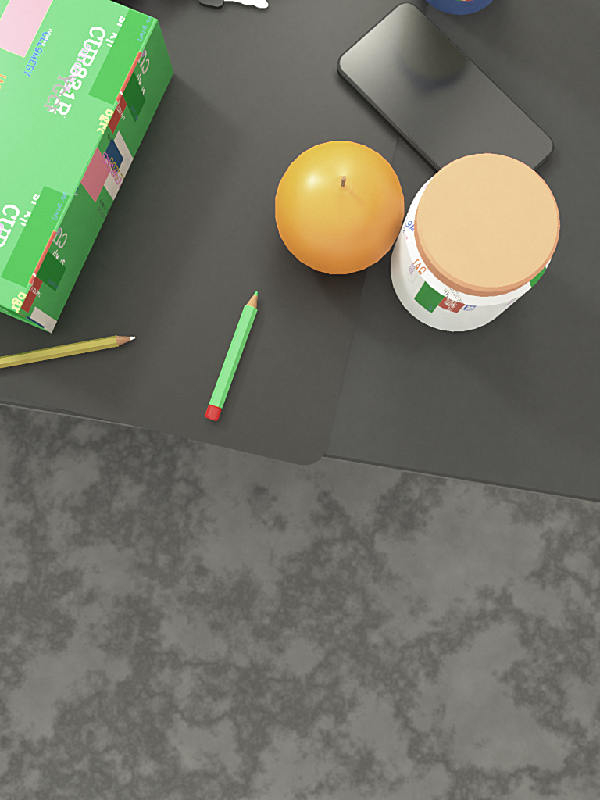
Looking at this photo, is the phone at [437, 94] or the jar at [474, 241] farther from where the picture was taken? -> The phone is farther.
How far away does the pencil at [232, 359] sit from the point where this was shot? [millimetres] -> About 484 millimetres from the camera.
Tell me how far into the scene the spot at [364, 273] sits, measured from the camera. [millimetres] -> The depth is 500 millimetres.
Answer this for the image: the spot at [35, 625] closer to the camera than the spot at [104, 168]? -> No.
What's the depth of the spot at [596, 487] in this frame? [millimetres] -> It's about 484 millimetres away.
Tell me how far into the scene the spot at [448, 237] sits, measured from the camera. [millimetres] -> About 403 millimetres.
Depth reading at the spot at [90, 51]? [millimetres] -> That's 453 millimetres.
